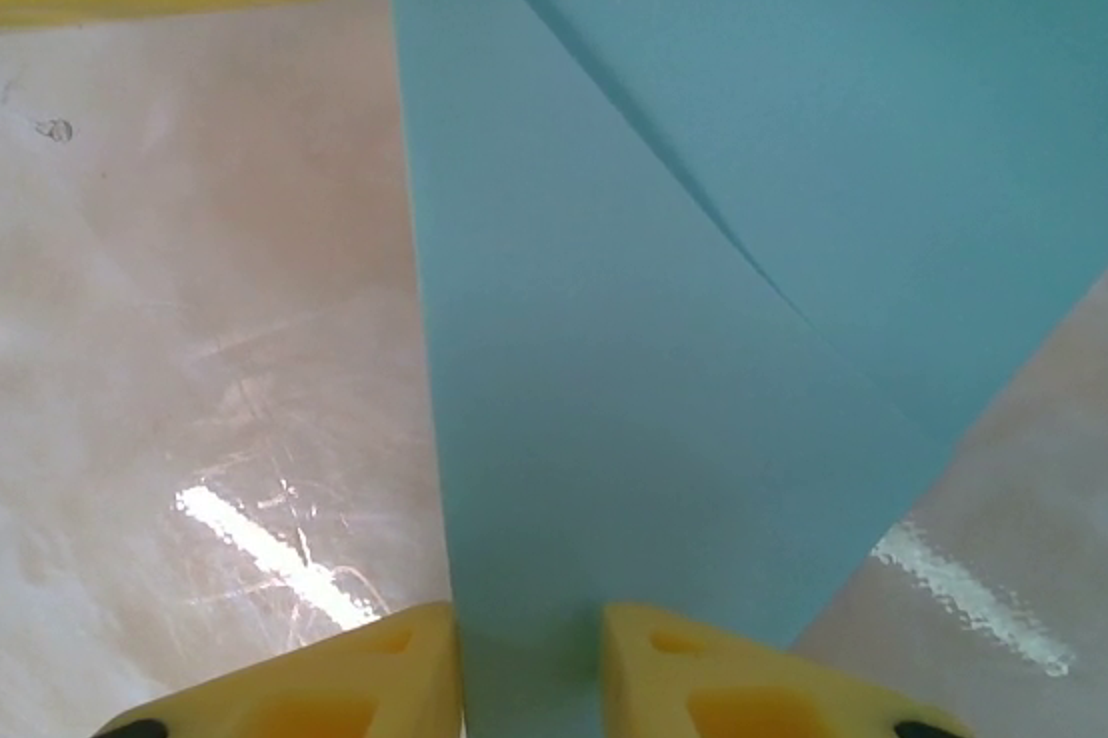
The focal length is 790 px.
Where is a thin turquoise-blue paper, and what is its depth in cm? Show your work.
Position in the image: (775, 163)
Endpoints: (429, 333), (1045, 333)
Apparent size = 1045 - 429 = 616 px
Real size: about 8.1 cm
Depth = focal length * real size / apparent size = 790 * 8.1 / 616 = 10.4 cm
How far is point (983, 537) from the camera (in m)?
0.102
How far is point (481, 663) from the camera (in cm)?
10.8
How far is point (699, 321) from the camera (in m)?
0.105
